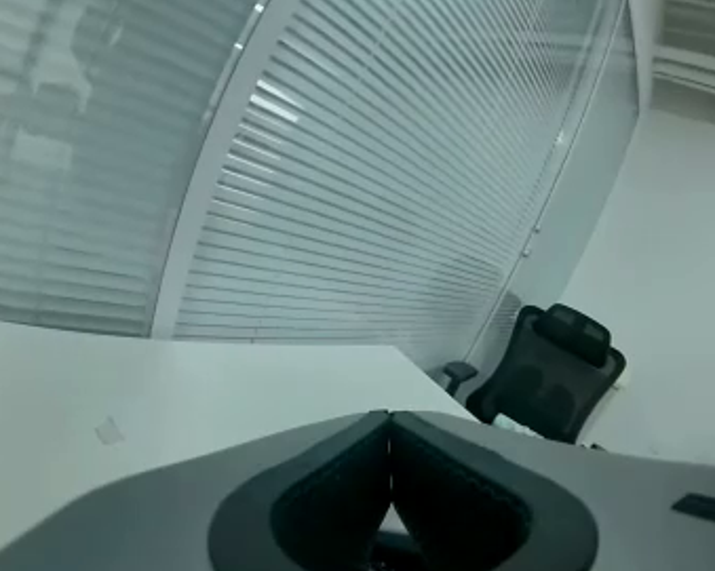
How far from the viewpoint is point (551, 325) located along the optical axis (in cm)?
116.4

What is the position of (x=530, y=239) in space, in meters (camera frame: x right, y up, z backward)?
(0.614, 0.160, -1.026)

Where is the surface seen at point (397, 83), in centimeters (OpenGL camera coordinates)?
(6.1, 32.8, -45.2)

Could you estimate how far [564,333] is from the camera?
44.39 inches

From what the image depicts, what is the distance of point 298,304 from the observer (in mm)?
560

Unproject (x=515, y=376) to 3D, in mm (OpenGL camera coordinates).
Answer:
(650, -388, -1213)

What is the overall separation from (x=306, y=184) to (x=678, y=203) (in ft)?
7.30

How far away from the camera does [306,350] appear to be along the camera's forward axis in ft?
1.84

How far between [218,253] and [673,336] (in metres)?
2.30

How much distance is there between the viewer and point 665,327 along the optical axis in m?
1.41

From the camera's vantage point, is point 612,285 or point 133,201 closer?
point 133,201

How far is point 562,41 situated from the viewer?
63.7 centimetres

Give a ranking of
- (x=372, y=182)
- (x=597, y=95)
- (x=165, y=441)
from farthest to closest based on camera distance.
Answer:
(x=597, y=95) → (x=372, y=182) → (x=165, y=441)

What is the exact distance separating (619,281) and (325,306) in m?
1.89

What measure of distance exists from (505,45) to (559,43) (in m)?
0.30

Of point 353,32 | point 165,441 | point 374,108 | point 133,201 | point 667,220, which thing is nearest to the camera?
point 165,441

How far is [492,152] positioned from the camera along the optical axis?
68.3 cm

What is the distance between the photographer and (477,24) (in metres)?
0.47

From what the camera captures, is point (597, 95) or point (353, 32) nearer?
point (353, 32)

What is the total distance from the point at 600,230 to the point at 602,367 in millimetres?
1025

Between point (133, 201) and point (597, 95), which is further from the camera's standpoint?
point (597, 95)

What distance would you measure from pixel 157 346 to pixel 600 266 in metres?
2.13

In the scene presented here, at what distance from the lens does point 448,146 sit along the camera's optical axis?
0.59m
